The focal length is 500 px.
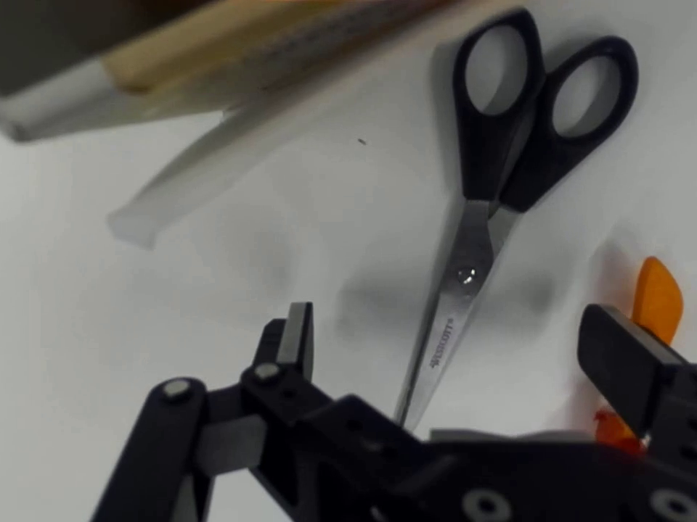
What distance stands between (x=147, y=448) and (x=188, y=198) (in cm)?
5.1

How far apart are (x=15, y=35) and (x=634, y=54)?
14.7cm

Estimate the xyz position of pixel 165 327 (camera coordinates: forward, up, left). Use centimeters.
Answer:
(17.4, -2.3, 6.4)

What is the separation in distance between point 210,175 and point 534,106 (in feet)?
0.368

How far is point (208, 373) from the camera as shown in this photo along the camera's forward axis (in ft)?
0.589

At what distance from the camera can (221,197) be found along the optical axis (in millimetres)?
158

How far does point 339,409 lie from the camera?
0.095 meters

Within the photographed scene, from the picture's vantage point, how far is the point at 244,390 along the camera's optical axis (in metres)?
0.110

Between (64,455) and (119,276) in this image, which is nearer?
(119,276)

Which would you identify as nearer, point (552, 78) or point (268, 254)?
point (552, 78)

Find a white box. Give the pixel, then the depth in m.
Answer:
(61, 105), 0.055 m

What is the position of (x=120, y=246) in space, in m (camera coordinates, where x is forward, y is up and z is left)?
(0.164, 0.005, 0.076)

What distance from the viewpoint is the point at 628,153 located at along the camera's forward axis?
0.151 m

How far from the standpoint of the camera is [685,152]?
150 millimetres

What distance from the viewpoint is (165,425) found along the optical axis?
96 mm

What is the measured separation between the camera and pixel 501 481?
75 millimetres

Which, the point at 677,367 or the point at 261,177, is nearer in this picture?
the point at 677,367

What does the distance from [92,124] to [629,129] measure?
14.6cm
